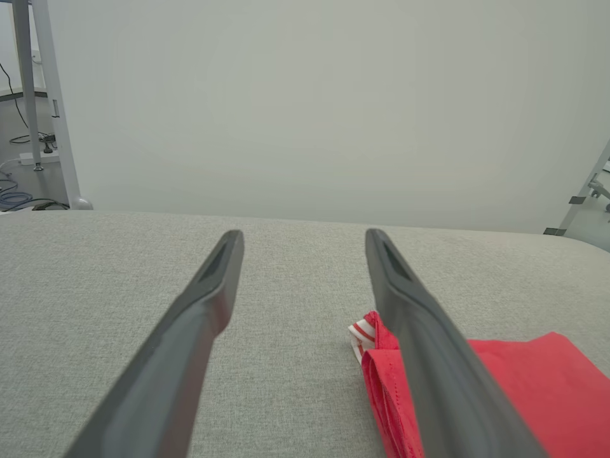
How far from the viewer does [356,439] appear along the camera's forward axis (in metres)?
0.21

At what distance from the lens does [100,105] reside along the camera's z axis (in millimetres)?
582

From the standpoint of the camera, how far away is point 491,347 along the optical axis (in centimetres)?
28.9

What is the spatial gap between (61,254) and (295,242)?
0.28 m

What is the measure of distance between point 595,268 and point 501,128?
0.33 meters

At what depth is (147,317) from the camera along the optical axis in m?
0.27

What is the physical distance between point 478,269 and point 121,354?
16.64 inches

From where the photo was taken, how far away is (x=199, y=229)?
0.42 meters

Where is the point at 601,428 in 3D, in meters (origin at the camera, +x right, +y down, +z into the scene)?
(0.214, 0.144, 0.221)

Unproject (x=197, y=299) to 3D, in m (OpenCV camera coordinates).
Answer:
(-0.027, 0.017, 0.076)

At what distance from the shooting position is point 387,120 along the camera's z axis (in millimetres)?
642

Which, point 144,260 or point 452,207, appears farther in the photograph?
point 452,207

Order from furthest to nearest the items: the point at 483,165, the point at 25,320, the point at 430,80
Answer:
the point at 483,165
the point at 430,80
the point at 25,320

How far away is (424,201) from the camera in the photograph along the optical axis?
74.7 centimetres

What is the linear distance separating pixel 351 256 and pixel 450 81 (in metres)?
0.45

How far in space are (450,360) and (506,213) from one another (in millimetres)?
864

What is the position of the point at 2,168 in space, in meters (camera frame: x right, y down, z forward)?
(-1.392, -0.278, 1.307)

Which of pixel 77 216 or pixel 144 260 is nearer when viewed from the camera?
pixel 144 260

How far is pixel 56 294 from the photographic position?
10.91 inches

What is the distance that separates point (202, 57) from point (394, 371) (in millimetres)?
593

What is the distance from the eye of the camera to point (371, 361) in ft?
0.73

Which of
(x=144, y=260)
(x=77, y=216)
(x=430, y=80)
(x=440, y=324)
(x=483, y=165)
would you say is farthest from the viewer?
(x=483, y=165)

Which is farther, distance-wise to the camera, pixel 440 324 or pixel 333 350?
pixel 333 350
